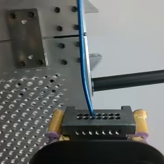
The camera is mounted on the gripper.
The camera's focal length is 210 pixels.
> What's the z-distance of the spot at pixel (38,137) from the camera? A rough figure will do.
around 42 cm
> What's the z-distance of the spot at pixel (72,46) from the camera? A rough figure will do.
around 38 cm
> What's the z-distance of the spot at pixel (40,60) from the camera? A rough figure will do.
around 38 cm
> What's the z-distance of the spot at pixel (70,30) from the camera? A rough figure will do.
around 37 cm
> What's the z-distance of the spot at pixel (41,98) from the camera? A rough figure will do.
around 40 cm
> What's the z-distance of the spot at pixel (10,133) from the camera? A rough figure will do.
around 41 cm
